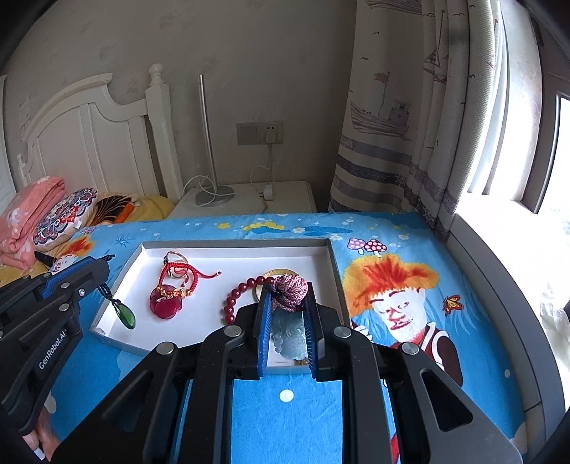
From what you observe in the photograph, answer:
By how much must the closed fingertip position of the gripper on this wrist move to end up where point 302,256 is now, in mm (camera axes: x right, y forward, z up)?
(21, 175, 8)

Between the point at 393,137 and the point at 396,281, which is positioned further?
the point at 393,137

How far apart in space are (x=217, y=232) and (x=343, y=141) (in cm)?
43.8

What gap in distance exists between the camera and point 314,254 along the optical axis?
0.992ft

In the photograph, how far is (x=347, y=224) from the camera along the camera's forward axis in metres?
0.371

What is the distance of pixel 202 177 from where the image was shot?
0.818 m

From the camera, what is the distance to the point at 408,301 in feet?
0.777

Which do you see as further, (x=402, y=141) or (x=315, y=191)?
(x=315, y=191)

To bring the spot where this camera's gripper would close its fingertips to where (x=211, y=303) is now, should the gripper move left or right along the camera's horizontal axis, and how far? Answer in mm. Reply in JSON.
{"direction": "left", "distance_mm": 91}

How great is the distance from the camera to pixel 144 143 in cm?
70.3

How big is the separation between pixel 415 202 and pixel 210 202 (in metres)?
0.631

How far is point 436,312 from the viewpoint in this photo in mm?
217

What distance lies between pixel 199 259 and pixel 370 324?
0.244 meters

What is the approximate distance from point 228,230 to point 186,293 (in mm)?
139

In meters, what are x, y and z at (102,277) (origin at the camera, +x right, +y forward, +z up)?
(-0.131, 0.114, -0.030)

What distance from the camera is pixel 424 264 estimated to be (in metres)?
0.285

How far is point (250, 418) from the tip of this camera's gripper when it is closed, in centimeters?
12.8

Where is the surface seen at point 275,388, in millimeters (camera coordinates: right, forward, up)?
(-10, 166, -140)

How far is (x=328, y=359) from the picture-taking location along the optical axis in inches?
2.49

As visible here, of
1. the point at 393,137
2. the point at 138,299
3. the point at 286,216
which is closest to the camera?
the point at 138,299

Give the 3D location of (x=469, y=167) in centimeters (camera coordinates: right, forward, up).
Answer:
(27.6, 23.4, 10.4)

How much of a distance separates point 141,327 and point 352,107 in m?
0.647

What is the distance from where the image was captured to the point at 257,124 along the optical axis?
74.2 cm

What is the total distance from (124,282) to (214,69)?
0.766 m

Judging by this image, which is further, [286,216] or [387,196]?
[387,196]

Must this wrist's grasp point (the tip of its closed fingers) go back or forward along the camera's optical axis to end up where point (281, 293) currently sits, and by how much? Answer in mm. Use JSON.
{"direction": "back", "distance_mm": 28}

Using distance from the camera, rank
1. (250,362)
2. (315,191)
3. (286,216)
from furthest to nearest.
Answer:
(315,191), (286,216), (250,362)
